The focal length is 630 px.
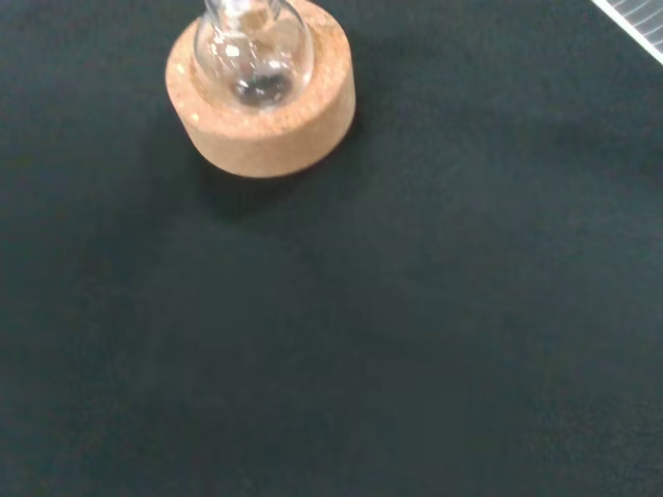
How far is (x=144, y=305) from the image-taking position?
0.25 m

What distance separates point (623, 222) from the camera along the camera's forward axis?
0.25 m

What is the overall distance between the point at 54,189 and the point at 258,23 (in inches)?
4.74

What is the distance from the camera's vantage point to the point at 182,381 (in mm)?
238

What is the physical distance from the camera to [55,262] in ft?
0.87

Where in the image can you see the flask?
(256,55)

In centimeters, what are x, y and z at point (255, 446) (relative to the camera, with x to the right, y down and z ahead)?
(-2.8, 7.0, 22.6)

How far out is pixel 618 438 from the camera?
216 mm

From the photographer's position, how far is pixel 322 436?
0.23 meters

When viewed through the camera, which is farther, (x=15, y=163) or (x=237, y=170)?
(x=15, y=163)

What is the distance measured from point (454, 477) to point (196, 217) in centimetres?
14.5

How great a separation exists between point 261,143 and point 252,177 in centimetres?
2.7

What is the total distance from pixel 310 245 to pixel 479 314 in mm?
72

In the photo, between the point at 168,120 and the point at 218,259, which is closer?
the point at 218,259

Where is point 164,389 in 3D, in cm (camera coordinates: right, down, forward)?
(-6.4, 5.3, 23.8)

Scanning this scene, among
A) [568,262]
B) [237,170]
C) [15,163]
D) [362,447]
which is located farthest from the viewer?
[15,163]

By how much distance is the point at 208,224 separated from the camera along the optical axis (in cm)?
26.8

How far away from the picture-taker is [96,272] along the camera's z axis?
0.26 metres
